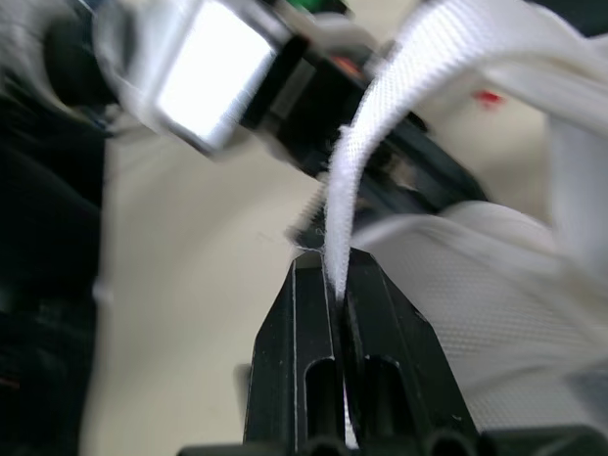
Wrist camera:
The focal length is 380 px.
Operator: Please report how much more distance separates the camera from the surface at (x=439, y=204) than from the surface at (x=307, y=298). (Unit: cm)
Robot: 7.0 cm
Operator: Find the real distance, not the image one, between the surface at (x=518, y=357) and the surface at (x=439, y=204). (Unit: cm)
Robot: 6.1 cm
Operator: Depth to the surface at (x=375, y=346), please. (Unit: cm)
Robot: 6.3 cm
